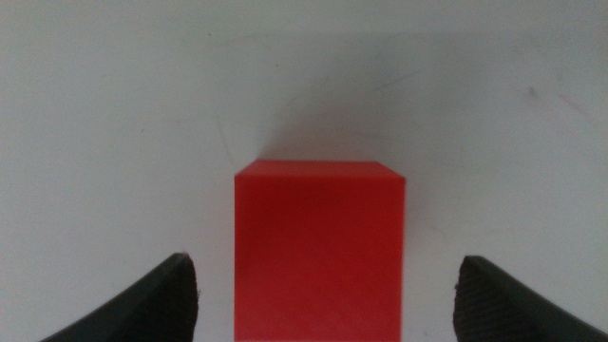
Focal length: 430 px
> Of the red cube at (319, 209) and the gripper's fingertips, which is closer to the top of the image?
The red cube at (319, 209).
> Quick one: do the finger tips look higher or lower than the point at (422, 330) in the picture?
Higher.
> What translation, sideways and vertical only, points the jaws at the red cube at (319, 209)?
Left: 0.2 centimetres, up: 1.4 centimetres.
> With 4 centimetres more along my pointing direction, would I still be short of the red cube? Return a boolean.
False
